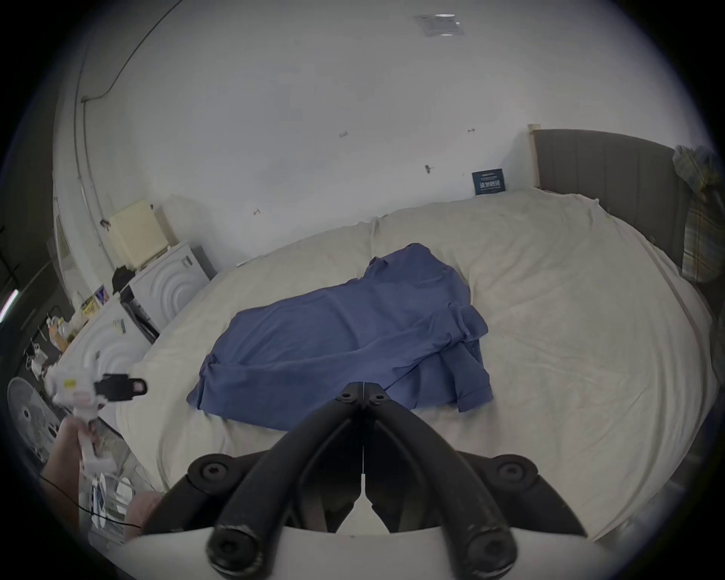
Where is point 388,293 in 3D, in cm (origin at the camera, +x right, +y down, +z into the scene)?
(5.5, 0.7, 44.1)

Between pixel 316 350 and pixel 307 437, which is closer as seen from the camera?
pixel 307 437

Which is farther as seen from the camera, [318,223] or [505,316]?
[318,223]

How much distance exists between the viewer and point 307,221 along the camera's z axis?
114.2 cm

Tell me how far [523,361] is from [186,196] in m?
1.872

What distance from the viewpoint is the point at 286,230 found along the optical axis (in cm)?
118.8

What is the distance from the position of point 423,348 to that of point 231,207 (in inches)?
54.51

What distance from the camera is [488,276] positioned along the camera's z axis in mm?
386

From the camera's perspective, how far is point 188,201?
111.4 centimetres

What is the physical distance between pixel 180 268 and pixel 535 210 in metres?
1.878

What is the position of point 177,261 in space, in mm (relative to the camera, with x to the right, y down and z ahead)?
(-1215, -187, 1059)

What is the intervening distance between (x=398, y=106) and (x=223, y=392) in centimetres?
122.5

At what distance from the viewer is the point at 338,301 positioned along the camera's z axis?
48.8 centimetres

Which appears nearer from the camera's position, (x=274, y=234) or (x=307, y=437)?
(x=307, y=437)

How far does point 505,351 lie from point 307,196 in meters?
1.115

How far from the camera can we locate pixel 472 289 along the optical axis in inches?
14.70

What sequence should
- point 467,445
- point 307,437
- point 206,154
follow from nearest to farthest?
point 307,437, point 467,445, point 206,154

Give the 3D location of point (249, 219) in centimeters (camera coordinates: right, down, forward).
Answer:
(-69.7, -43.8, 116.8)

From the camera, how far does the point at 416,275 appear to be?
1.499ft

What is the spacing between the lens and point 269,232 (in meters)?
1.207

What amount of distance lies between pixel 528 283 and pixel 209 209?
1.665 meters

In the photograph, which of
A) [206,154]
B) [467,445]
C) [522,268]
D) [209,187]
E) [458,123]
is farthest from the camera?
[209,187]

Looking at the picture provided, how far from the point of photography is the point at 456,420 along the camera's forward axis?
0.214 metres
